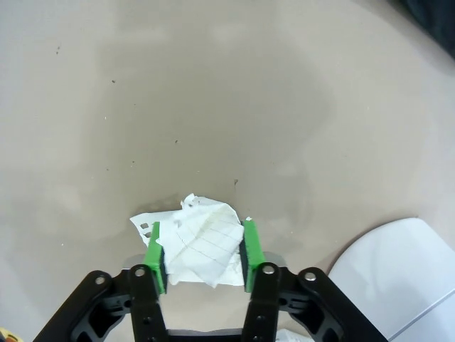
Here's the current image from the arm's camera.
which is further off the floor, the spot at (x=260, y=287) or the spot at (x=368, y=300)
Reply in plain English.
It's the spot at (x=260, y=287).
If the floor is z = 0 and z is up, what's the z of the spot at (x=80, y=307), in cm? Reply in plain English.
Its height is 7.9 cm.
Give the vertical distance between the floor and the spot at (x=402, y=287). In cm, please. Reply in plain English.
Its height is 6.2 cm.
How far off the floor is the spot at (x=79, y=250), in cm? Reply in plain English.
It's 0.0 cm up.
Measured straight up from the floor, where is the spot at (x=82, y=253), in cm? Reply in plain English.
It's 0.0 cm up.
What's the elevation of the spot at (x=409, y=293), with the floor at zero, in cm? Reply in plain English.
It's 7.0 cm up.
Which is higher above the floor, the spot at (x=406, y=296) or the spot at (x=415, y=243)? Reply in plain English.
The spot at (x=406, y=296) is higher.
